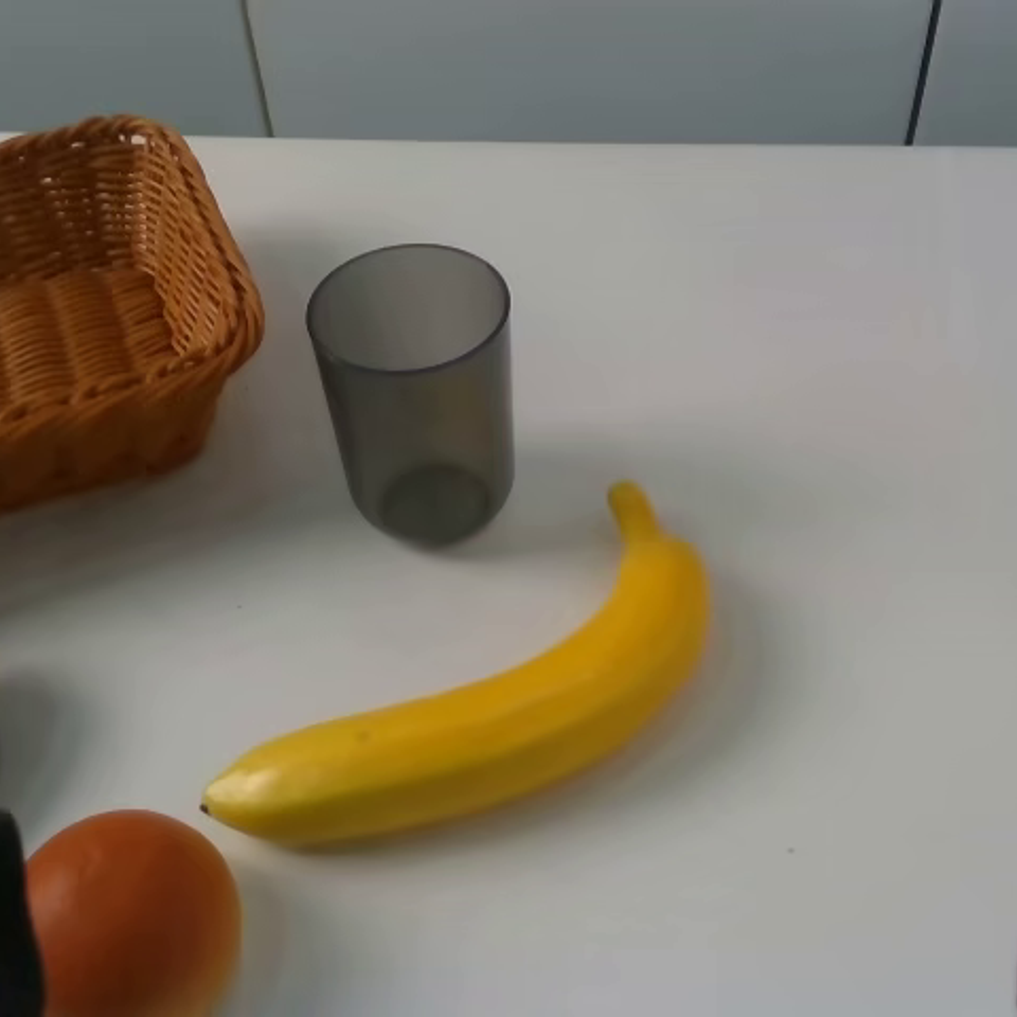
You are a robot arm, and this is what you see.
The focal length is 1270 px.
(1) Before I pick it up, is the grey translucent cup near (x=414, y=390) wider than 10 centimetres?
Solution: no
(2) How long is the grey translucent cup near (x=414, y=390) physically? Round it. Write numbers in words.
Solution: eleven centimetres
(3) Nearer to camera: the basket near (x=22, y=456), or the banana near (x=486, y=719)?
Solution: the banana
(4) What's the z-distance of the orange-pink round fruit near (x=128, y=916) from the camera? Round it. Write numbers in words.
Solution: thirty-four centimetres
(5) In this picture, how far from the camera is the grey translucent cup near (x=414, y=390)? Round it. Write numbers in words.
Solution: forty-two centimetres
